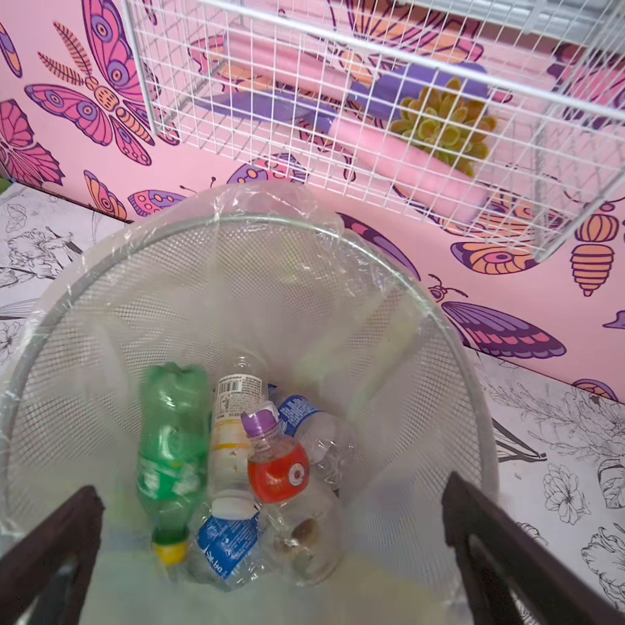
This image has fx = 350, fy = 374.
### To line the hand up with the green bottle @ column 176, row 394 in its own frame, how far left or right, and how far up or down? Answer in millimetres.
87mm to the left and 113mm down

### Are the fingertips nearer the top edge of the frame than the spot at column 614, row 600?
yes

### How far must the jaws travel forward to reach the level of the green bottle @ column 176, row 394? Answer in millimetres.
180mm

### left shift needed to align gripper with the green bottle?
yes

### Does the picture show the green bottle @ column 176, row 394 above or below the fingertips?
above

